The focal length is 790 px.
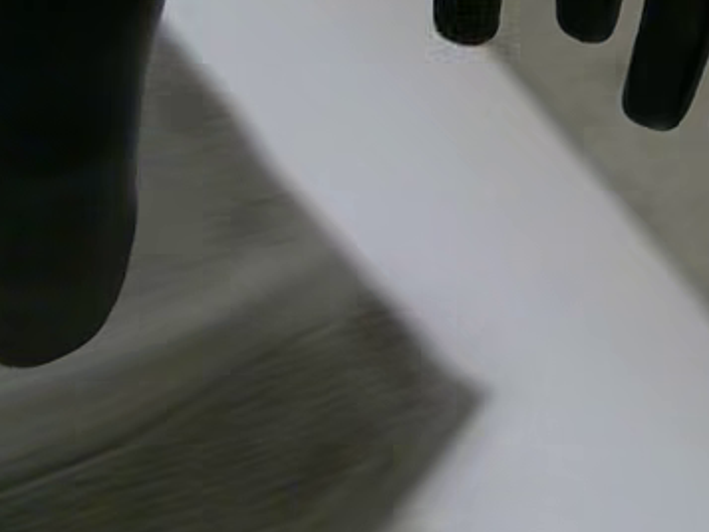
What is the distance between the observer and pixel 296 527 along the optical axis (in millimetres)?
255

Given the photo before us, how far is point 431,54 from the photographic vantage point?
583 mm

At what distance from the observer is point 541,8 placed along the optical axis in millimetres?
636

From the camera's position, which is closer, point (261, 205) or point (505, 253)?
point (261, 205)

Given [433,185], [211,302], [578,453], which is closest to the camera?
[211,302]

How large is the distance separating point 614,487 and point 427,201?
18.3cm

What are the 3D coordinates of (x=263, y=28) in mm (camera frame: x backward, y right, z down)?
(-451, -50, -133)

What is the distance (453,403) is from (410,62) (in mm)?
289

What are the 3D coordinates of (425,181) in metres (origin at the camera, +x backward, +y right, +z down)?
(-0.454, 0.042, -0.049)

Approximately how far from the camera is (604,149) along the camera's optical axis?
0.633m

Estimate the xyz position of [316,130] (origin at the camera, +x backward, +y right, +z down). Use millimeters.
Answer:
(-417, -19, -71)

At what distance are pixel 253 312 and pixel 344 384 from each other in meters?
0.045

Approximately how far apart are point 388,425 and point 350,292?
6.7 centimetres

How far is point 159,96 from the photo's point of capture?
0.357m

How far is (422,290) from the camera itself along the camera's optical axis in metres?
0.383

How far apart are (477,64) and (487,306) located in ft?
0.950

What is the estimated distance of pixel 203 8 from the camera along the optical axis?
1.396 feet

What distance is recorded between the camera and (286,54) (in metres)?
0.449

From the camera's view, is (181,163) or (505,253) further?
(505,253)

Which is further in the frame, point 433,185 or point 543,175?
point 543,175

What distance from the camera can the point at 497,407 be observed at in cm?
35.6

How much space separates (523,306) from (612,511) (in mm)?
121

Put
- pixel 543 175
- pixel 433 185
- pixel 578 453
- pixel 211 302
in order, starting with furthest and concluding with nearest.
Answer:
1. pixel 543 175
2. pixel 433 185
3. pixel 578 453
4. pixel 211 302
